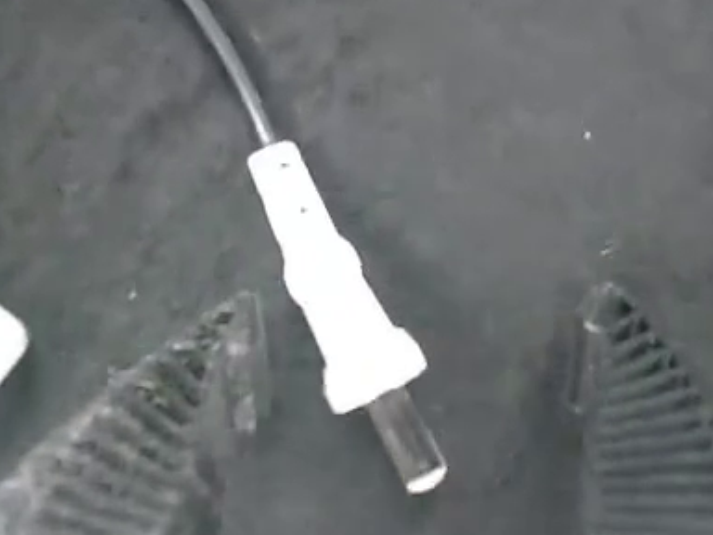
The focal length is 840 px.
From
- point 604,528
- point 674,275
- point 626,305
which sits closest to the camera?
point 604,528

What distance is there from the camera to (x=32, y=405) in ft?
0.44

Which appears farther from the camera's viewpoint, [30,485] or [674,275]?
[674,275]

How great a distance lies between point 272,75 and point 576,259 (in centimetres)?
5.8

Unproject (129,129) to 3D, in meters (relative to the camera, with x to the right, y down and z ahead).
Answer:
(-0.035, -0.021, 0.126)

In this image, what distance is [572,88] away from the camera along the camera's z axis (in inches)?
5.24

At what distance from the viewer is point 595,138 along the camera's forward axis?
5.33 inches

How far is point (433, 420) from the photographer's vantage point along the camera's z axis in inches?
5.60

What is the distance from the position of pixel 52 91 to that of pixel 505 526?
102mm

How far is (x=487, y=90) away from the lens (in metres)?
0.13

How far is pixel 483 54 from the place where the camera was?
13.0cm

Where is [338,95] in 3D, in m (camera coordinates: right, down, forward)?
(-0.003, -0.027, 0.129)

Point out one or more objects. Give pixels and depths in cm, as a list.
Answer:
- two-prong plug (331,305): 12.8 cm

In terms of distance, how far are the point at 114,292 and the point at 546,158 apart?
7.2 cm

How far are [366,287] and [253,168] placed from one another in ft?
0.08

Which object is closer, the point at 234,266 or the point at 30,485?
the point at 30,485

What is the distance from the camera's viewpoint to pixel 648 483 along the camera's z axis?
94mm

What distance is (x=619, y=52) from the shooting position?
0.13 meters
